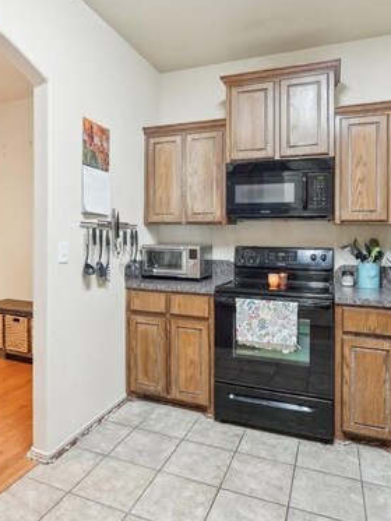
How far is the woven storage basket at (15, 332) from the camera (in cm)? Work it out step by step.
Edge pixels: (17, 315), (17, 353)
Real size ≈ 38.3 cm
Apparent size = 353 - 315 = 38 px
Focal length ≈ 360 px
Depth = focal length * real size / apparent size = 360 * 38.3 / 38 = 362.8 cm
